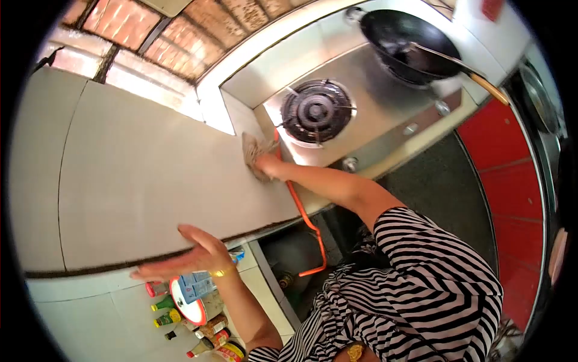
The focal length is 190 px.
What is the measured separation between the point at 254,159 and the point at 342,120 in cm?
29.3

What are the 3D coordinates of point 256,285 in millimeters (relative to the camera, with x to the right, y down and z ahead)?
(-109, 324, 525)

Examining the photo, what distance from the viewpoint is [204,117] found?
576mm

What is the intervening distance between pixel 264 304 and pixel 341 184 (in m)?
0.470

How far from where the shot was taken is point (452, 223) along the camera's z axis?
1013 millimetres

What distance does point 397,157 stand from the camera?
605mm

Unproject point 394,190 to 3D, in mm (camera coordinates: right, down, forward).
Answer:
(711, 43, 1121)

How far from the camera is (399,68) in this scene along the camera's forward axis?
418 millimetres

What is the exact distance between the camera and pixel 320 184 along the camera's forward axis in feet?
1.206

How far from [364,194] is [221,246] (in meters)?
0.244

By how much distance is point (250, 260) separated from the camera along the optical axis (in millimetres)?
552

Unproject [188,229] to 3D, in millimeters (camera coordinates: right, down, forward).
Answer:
(-138, 61, 218)

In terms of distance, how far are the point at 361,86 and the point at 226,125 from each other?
1.875ft

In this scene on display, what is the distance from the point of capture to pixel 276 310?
50.2cm

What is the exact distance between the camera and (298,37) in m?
0.571

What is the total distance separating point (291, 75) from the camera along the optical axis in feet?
2.316
